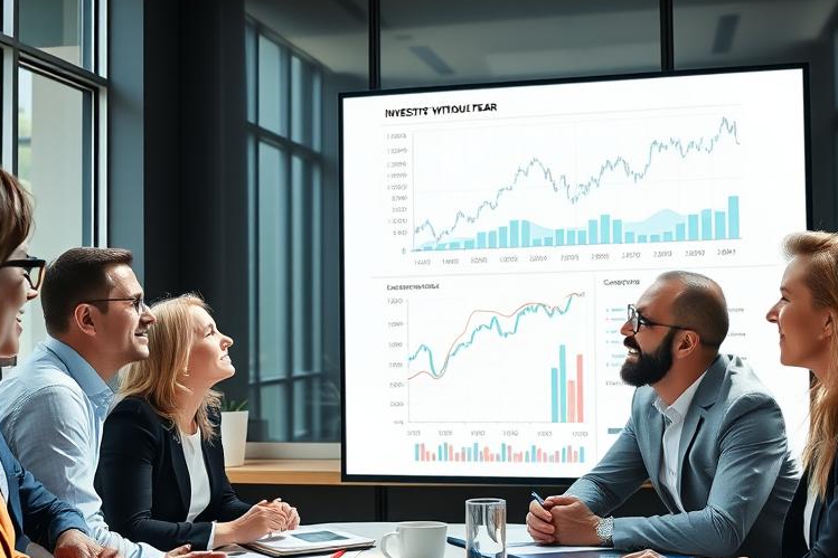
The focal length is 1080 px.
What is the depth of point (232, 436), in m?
4.719
